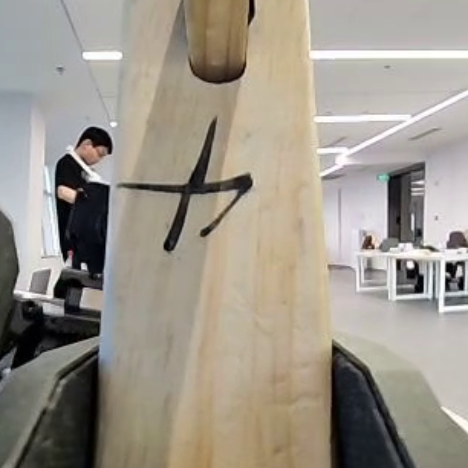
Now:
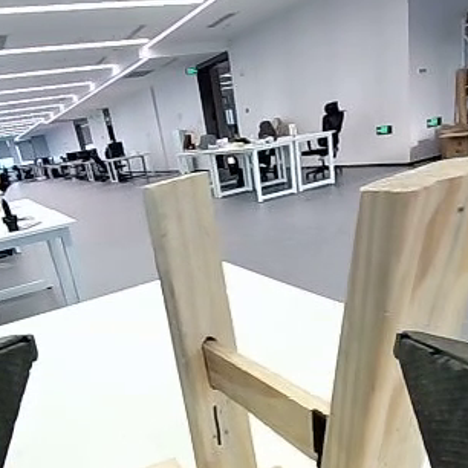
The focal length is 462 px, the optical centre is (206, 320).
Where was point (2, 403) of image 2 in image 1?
on the gripper
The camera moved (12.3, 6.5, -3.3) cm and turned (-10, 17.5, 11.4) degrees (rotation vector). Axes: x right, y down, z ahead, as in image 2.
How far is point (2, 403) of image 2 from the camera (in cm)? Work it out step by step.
Same point in image 1: it moves with the camera, so can't triangulate
Depth by eye ≈ 8.7 cm
